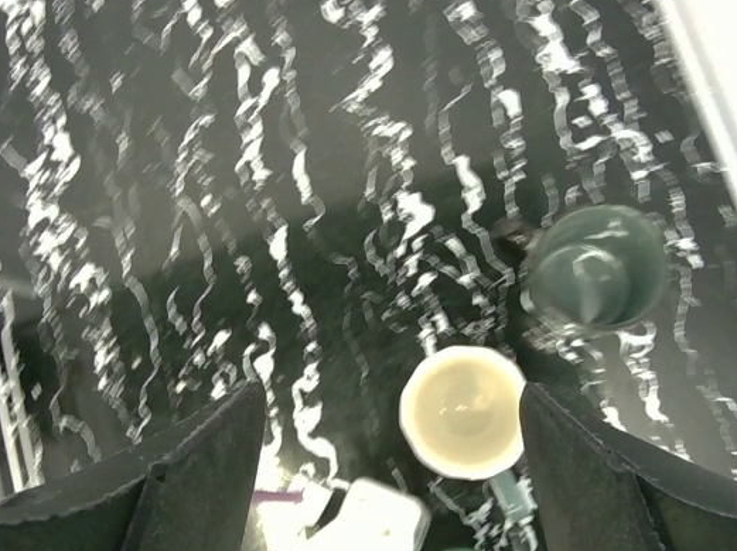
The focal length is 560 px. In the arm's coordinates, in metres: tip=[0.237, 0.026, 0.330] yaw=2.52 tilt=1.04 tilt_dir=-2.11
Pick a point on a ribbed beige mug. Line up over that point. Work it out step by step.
Ribbed beige mug: at (459, 420)
Spot straight below the gripper: (444, 408)
Error right in the picture ≈ 0.009 m
Error up in the picture ≈ -0.007 m
Picture right, in the arm's axes = (cos(yaw), sin(yaw)) = (cos(2.52), sin(2.52)) = (-0.813, 0.582)
Picture up, in the arm's axes = (-sin(yaw), cos(yaw)) = (-0.582, -0.813)
Move = error right × picture right + error up × picture up = 0.009 × (-0.813, 0.582) + (-0.007) × (-0.582, -0.813) = (-0.003, 0.011) m
Target = tip + move = (0.237, 0.026) + (-0.003, 0.011) = (0.234, 0.037) m
Distance to move = √((-0.003)² + 0.011²) = 0.011 m
Lined up before moving (within 0.02 m)? 0.011 < 0.02, so yes
